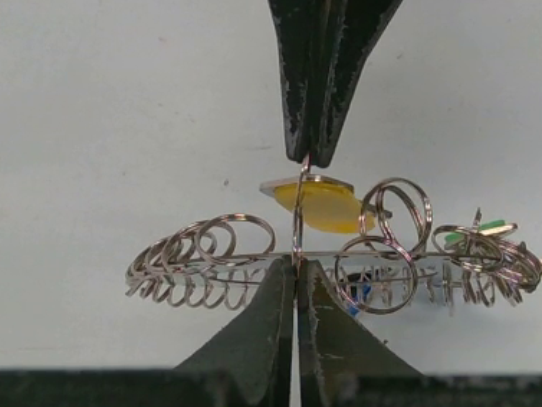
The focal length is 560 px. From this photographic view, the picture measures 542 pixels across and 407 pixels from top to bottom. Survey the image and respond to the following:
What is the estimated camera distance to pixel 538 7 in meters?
0.339

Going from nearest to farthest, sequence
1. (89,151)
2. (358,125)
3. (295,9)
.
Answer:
(295,9) → (358,125) → (89,151)

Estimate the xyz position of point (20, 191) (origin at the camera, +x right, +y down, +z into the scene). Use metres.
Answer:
(-0.206, -0.010, 0.475)

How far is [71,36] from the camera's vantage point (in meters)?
0.487

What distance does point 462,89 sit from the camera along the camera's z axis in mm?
347

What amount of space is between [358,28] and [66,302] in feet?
1.255

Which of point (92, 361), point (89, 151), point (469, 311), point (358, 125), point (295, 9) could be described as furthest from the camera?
point (89, 151)

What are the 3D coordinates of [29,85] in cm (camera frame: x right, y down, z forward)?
(-20.8, -10.2, 49.5)

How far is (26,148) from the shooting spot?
481 millimetres

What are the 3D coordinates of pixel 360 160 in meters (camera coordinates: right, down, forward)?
(0.059, -0.028, 0.365)

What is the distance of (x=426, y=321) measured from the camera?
0.330 meters

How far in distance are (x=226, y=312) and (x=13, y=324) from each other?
7.30 inches

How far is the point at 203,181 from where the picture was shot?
0.408m

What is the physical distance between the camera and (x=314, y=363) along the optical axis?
3.21 inches

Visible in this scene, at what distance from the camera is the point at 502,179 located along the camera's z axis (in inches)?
12.91

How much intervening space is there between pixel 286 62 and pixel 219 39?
32.3 cm

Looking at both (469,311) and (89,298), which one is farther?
(89,298)

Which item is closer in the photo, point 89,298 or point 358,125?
point 358,125

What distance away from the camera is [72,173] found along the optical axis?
45.7cm

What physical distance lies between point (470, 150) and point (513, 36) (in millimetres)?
77

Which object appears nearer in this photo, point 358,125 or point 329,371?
point 329,371

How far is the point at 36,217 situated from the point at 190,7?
0.683 ft

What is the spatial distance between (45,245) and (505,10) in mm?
377
